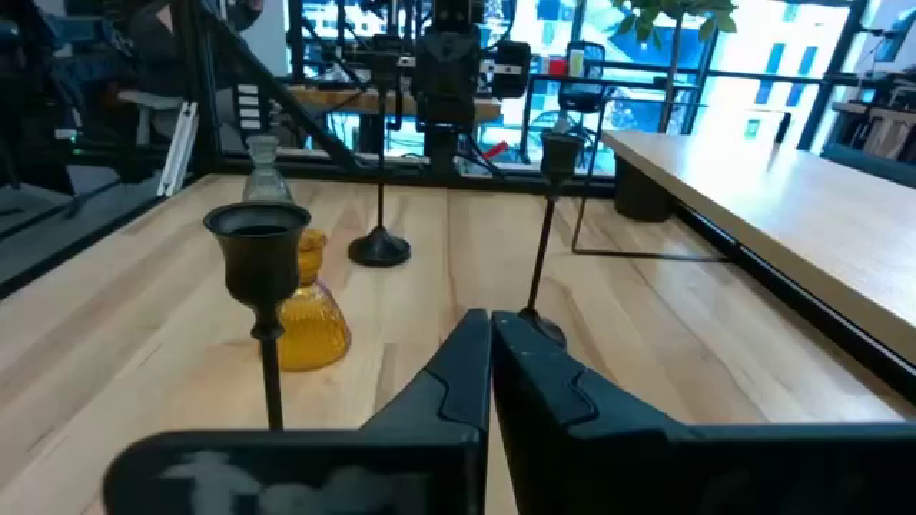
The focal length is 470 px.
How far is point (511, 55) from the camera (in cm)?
53.1
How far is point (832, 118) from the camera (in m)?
2.890
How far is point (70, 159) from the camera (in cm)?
70.8
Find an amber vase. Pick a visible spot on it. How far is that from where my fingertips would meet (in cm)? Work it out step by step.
Where the fingertips would meet: at (500, 337), depth ≈ 10.9 cm
Amber vase: at (312, 344), depth ≈ 33.6 cm
Forward = object depth - fingertip depth = 33.6 - 10.9 = 22.7 cm
Right of the fingertips ≈ -11.3 cm
Down from the fingertips ≈ 4.3 cm
Straight-line distance = sqrt(forward^2 + right^2 + down^2) = sqrt(22.7^2 + (-11.3)^2 + 4.3^2) = 25.7 cm
